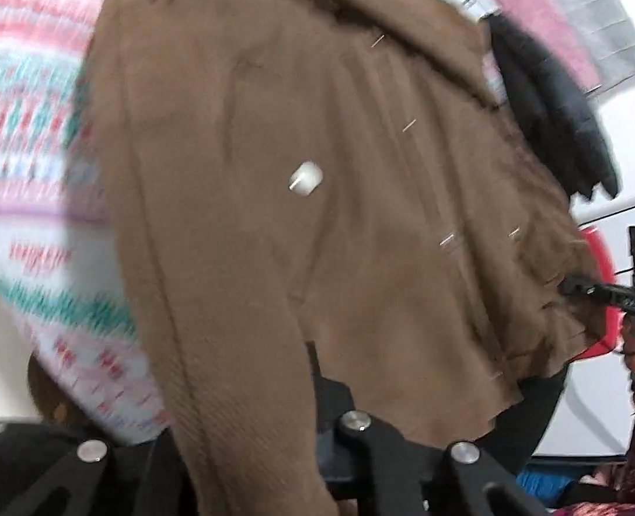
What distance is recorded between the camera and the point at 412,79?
327 mm

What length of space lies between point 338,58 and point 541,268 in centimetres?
31.5

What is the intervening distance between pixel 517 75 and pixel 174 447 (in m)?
0.764

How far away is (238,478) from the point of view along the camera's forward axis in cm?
6.0

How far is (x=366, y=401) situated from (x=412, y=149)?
20.5 centimetres

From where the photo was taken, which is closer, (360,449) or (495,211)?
(360,449)

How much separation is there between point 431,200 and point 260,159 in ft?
0.507

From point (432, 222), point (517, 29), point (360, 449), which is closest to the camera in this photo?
point (360, 449)

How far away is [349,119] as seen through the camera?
9.57 inches

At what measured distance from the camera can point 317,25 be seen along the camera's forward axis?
267 mm

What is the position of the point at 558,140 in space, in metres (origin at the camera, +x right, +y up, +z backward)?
(0.458, 0.218, -0.532)

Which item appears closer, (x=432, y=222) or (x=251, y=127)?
(x=251, y=127)

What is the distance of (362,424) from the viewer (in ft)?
0.261

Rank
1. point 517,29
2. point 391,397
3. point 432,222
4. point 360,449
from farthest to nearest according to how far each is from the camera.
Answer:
point 517,29 → point 432,222 → point 391,397 → point 360,449

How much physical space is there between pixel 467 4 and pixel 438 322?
1.040 metres

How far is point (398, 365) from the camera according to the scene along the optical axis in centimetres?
20.4

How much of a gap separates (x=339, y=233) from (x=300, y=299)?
0.161ft

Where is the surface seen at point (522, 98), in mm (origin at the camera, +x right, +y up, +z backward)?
(384, 291, -531)

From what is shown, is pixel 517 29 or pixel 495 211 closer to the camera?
pixel 495 211

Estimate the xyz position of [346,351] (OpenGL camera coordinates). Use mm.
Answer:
(16, -50, -187)

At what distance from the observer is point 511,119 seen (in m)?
0.519

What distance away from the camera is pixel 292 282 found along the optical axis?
179 mm

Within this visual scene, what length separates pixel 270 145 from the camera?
19.7 centimetres
